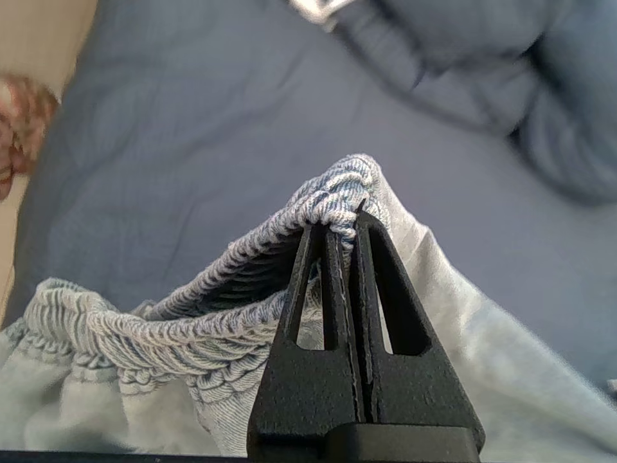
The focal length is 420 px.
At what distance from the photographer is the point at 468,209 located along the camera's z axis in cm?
64.5

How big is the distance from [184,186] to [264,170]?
0.108 meters

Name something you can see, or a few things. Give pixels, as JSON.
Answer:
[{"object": "gathered elastic waistband", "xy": [254, 256]}]

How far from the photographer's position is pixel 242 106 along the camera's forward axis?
535 mm

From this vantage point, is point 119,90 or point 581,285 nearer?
point 119,90

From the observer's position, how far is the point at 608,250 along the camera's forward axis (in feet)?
2.461

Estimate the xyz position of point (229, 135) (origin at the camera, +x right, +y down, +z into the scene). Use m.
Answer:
(-0.098, -0.119, 0.518)

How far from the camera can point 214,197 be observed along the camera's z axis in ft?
1.580

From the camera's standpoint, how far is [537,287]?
0.672 m

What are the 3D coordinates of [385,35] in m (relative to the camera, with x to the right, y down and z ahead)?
(0.111, -0.285, 0.610)

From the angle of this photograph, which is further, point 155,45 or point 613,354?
point 613,354

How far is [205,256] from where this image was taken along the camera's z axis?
0.452 m

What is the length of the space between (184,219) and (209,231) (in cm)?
3.0

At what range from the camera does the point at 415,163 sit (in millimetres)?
630

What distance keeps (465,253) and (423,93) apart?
0.252 m

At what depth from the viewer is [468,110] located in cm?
66.9

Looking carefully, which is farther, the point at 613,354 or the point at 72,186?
the point at 613,354

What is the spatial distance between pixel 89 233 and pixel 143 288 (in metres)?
0.073
